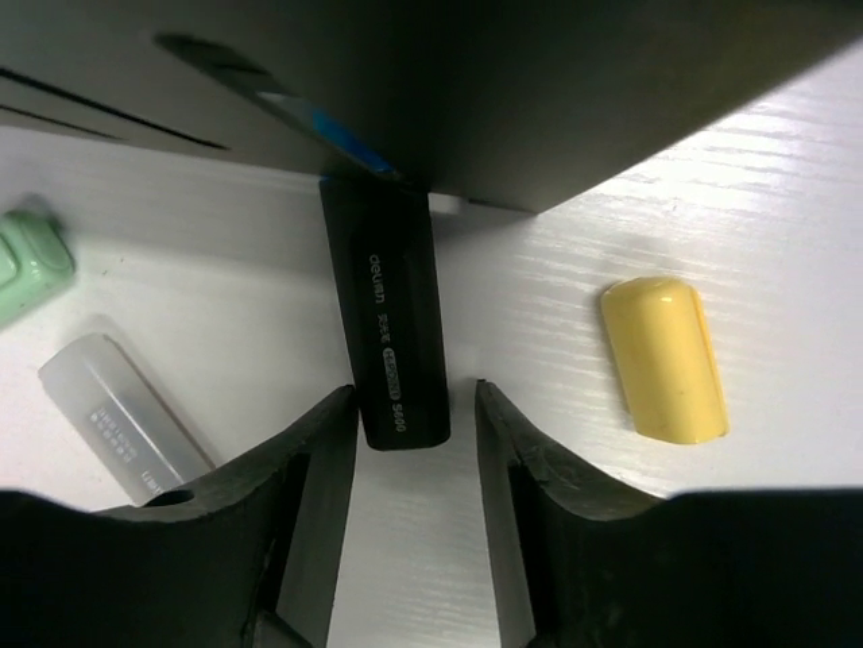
Measured at the fingertips, my distance to the yellow marker located at column 654, row 313 is 6.6 cm.
The distance from the fingertips to the green marker located at column 37, row 269 is 11.0 cm.
